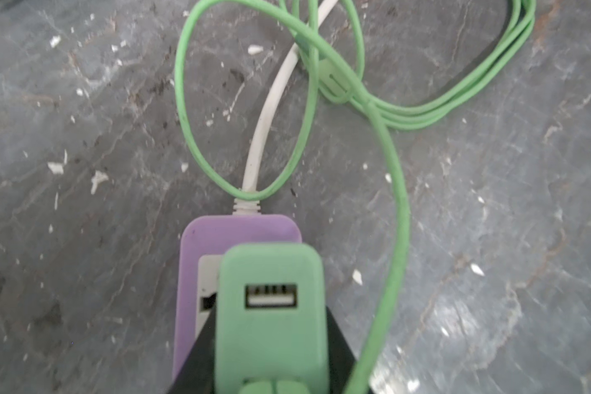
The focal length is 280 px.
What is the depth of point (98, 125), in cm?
15.8
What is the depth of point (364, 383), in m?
0.061
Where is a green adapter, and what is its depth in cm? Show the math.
Location: (271, 358)
Opposite edges: (216, 325), (326, 325)
Size in the image = 326 − 216 = 110 px
True size ≈ 2.4 cm
Distance from the camera = focal length × true size / size in the image = 280 × 2.4 / 110 = 6.1 cm
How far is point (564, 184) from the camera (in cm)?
14.9
